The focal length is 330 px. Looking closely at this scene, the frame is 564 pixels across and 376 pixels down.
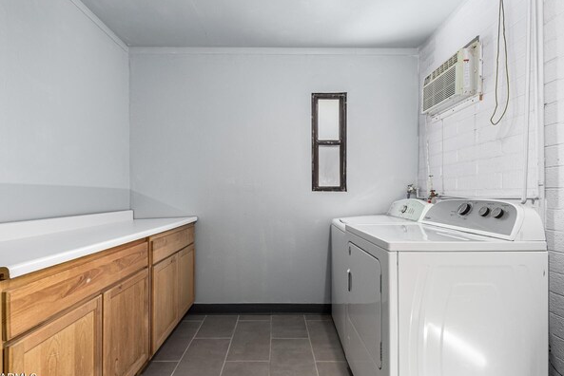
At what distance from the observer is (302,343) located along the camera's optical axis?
7.87ft

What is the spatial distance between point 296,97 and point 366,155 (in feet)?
2.71

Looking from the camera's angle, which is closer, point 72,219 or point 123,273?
point 123,273

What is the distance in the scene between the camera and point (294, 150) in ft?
9.86

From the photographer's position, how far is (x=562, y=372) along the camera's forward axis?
1.48 metres

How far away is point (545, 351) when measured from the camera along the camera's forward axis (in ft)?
4.26

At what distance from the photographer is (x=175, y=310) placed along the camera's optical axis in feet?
8.06

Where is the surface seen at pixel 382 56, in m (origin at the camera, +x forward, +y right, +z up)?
(3.05, 0.91, 1.20)

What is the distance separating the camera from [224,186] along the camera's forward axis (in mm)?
2983

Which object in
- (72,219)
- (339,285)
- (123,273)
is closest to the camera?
(123,273)

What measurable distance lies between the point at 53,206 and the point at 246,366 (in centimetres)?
153

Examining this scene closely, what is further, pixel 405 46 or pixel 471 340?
pixel 405 46

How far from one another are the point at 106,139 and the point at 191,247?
112cm

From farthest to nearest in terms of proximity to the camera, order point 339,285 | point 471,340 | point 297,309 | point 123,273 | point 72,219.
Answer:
point 297,309 > point 339,285 > point 72,219 > point 123,273 > point 471,340

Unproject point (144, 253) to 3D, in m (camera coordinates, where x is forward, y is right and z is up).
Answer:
(1.95, -0.82, -0.39)

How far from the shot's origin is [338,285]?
8.25 ft

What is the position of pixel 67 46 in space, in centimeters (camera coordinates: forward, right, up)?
(211, -138, 91)

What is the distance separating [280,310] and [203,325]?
0.69m

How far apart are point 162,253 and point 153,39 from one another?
184 centimetres

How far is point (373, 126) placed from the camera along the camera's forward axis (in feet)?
9.98

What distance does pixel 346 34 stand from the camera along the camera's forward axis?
2761 millimetres

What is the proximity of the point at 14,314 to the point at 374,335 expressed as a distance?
134 cm

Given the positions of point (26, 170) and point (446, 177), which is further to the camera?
point (446, 177)
